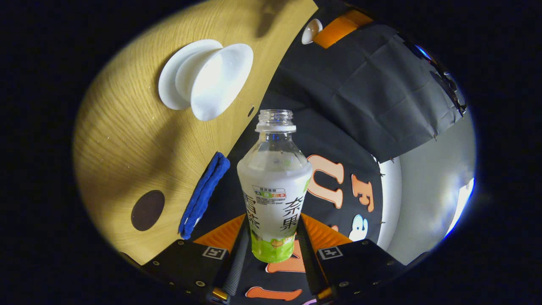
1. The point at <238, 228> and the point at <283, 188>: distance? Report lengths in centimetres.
Roughly 6.8 centimetres.
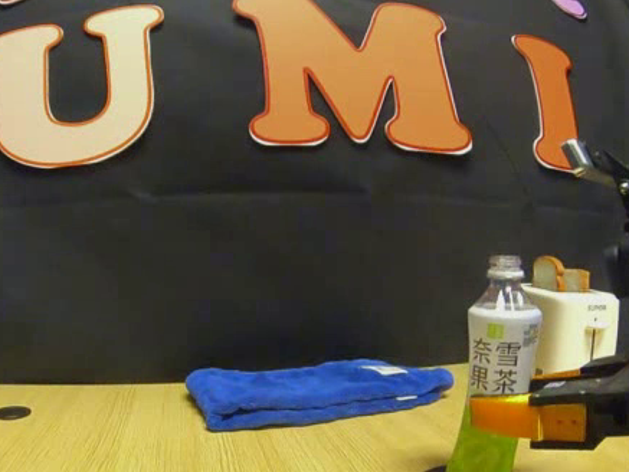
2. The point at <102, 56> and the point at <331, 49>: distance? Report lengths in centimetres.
Roughly 36.8 centimetres.
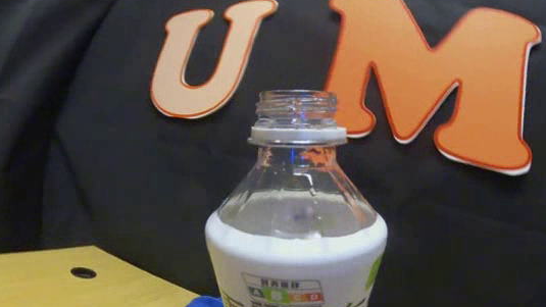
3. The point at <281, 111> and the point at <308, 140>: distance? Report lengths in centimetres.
Roughly 1.4 centimetres.
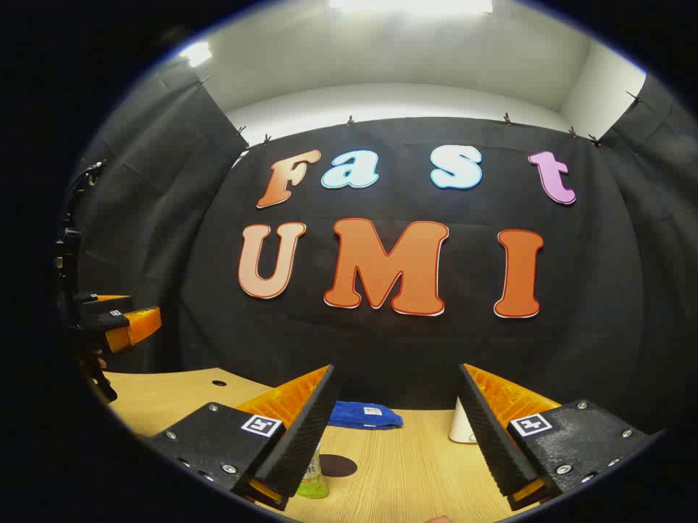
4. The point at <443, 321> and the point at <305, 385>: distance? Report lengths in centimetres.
Roughly 61.3 centimetres.
